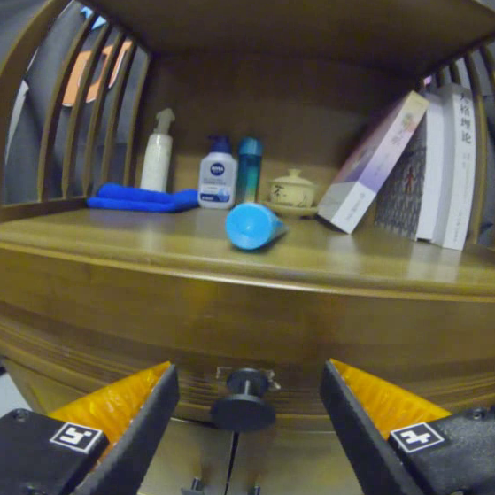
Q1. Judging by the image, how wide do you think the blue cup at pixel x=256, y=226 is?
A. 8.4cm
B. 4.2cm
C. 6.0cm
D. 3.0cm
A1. D

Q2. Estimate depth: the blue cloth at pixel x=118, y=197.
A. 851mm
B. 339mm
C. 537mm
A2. B

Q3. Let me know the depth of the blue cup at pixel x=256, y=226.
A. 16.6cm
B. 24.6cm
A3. A

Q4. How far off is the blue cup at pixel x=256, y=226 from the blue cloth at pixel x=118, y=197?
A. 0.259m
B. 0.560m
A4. A

